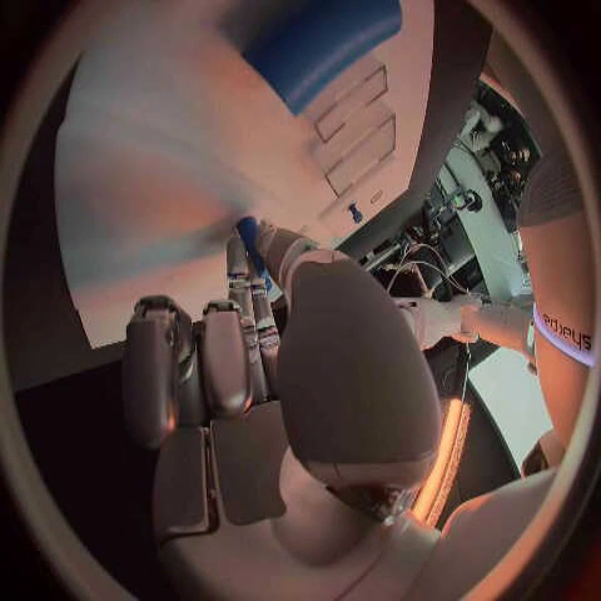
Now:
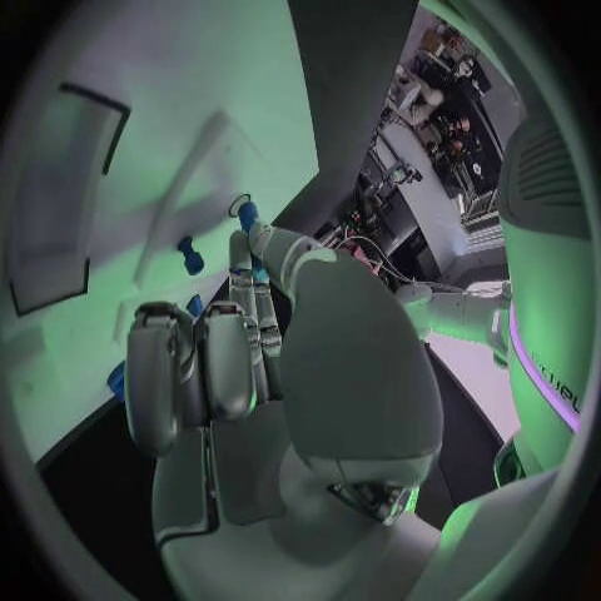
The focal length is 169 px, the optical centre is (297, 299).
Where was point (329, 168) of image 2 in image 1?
[412, 188]
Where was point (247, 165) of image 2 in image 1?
[385, 177]
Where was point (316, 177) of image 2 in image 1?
[403, 192]
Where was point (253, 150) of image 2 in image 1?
[390, 170]
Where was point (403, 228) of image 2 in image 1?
[462, 256]
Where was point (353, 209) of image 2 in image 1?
[419, 225]
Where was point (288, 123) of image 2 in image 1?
[405, 160]
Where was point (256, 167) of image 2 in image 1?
[387, 178]
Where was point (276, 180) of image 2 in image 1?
[389, 189]
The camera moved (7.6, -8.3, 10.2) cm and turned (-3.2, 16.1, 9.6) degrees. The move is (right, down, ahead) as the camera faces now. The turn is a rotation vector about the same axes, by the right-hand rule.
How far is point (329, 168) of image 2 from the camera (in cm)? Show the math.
Same point in image 1: (412, 188)
Lens distortion: too large to triangulate
Depth by eye ≈ 22.4 cm
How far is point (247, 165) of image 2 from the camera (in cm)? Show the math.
Same point in image 1: (385, 177)
Lens distortion: too large to triangulate
Depth by eye ≈ 10.2 cm
